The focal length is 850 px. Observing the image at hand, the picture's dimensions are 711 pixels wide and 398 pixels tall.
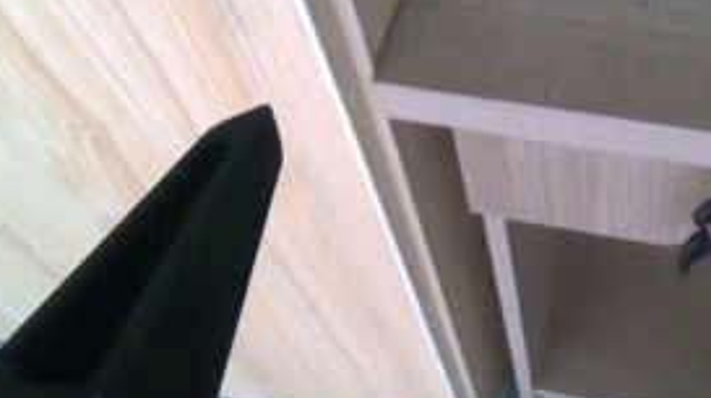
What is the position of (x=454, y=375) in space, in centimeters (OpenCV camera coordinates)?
(9.2, 16.0, 77.1)

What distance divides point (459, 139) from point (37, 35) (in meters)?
0.21

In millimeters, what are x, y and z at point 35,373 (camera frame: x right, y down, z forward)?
(-30, 17, 92)

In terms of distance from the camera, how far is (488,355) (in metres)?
0.84

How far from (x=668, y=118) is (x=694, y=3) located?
7.0 centimetres

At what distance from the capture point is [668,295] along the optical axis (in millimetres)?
934

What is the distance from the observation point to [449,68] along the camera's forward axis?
1.320ft

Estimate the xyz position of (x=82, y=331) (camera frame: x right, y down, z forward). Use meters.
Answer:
(-0.028, 0.014, 0.096)

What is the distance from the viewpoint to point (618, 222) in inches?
18.87

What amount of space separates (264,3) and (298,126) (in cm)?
9.2

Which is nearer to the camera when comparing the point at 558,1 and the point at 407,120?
the point at 558,1

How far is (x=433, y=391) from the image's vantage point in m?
0.81

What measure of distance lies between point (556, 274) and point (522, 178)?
52.7 cm

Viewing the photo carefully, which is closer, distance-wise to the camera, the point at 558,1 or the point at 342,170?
the point at 558,1

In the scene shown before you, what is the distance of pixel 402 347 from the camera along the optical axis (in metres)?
0.71

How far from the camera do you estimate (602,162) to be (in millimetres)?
427

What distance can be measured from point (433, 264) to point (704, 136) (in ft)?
0.85

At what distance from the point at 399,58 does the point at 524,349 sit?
455mm

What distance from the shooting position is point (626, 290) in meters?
0.95

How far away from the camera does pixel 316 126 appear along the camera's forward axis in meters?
0.43
